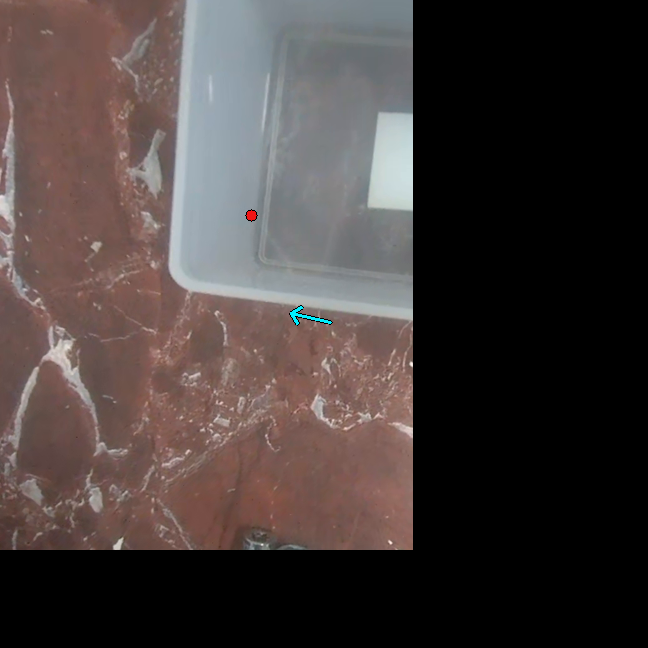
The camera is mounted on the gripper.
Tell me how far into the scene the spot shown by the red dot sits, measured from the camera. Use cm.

about 24.2 centimetres

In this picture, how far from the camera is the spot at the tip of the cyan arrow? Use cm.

about 24.7 centimetres

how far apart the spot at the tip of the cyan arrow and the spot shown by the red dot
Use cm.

about 4.3 centimetres

